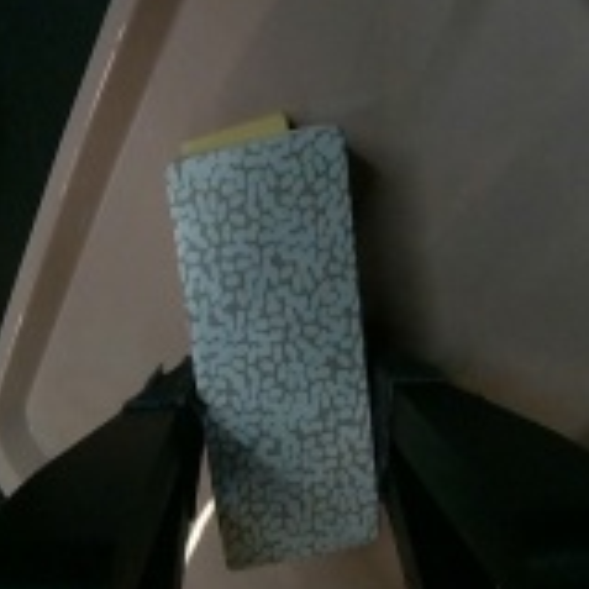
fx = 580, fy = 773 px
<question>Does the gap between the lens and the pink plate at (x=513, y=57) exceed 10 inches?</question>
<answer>no</answer>
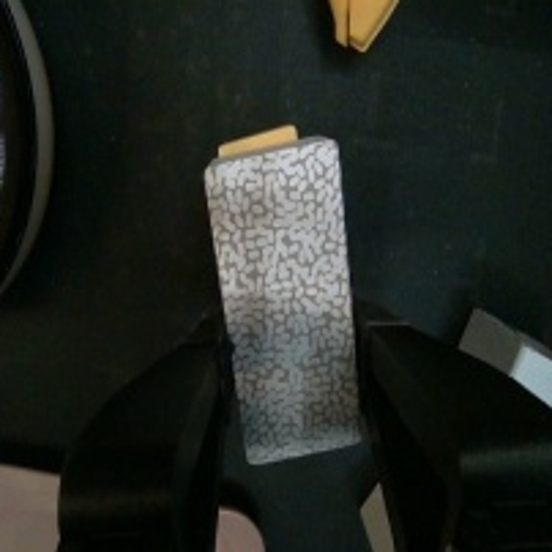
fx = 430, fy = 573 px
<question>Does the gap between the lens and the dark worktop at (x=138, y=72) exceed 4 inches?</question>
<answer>yes</answer>
